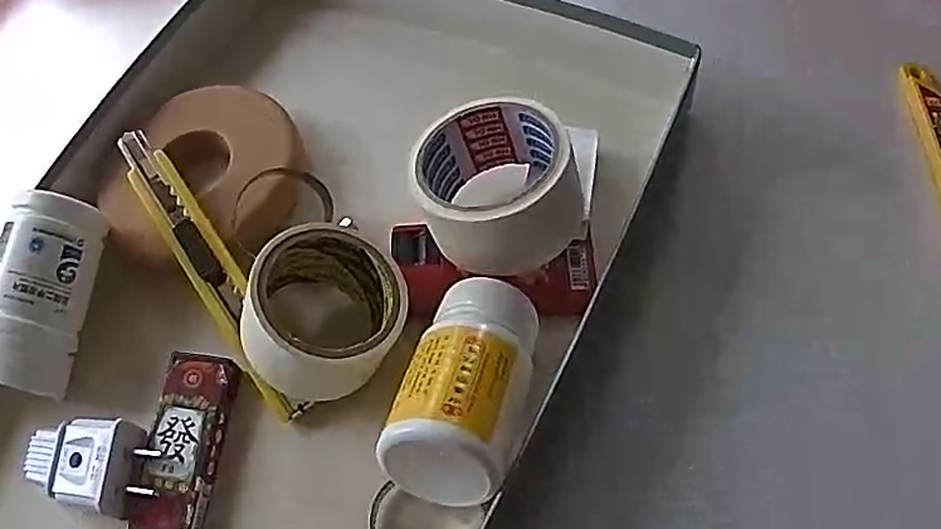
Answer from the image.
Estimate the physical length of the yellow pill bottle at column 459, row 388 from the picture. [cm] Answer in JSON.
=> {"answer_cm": 6.7}
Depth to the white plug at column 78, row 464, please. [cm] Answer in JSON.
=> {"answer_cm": 24.2}
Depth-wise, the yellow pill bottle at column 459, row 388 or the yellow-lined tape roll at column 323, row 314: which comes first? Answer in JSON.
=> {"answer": "yellow pill bottle"}
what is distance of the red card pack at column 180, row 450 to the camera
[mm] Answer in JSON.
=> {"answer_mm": 245}
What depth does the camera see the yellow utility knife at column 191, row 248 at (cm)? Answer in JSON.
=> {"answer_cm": 25.8}
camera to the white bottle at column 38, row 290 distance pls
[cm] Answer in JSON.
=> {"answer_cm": 24.4}
